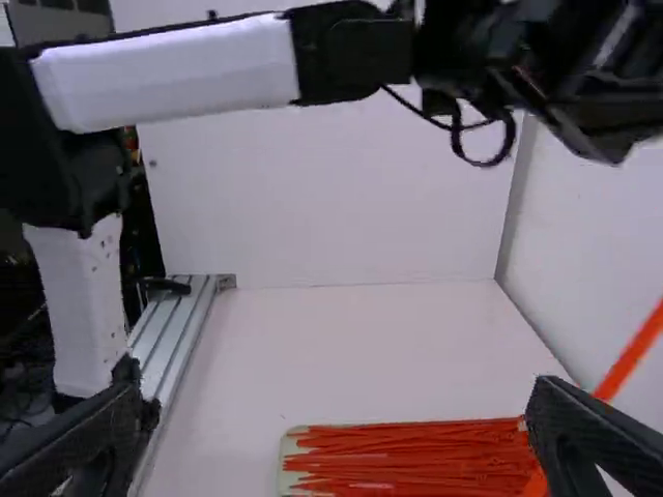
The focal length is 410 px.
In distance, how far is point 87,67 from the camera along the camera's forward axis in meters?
0.261

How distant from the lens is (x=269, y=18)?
240 mm

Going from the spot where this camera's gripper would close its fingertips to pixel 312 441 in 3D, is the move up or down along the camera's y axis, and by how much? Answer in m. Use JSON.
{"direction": "down", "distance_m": 0.233}

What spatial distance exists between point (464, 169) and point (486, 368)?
402 millimetres

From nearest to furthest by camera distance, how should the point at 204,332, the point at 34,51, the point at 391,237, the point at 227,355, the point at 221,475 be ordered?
the point at 34,51 < the point at 221,475 < the point at 227,355 < the point at 204,332 < the point at 391,237

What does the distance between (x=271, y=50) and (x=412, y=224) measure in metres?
0.687

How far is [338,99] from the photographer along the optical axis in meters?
0.255

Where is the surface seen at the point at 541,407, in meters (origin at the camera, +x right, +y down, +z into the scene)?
(0.046, 0.034, 0.090)

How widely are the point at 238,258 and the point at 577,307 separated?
675mm

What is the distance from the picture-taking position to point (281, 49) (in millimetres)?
244

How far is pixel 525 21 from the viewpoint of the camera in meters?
0.167

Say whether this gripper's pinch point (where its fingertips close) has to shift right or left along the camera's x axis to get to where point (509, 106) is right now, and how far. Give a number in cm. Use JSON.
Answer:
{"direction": "right", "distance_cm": 9.8}

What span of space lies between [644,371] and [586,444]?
0.641 meters

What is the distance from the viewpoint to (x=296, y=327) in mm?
812

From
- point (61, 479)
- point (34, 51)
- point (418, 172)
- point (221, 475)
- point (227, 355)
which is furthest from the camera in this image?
point (418, 172)

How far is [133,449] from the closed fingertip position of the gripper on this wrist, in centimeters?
4.8

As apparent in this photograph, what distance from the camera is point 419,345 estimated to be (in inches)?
30.11

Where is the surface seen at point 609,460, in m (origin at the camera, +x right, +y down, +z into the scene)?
(0.047, 0.035, 0.068)

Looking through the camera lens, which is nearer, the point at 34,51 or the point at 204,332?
the point at 34,51

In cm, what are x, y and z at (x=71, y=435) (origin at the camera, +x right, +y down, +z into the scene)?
(-4.6, 3.2, 7.1)

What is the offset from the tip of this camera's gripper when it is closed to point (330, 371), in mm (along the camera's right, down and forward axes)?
(-4, 169, 609)

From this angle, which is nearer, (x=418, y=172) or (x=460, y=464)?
(x=460, y=464)

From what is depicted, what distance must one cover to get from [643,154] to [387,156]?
16.66 inches

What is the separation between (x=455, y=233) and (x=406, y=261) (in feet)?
0.410

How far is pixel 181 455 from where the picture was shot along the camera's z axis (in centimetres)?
55.9

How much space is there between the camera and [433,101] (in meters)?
0.274

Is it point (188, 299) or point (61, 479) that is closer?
point (61, 479)
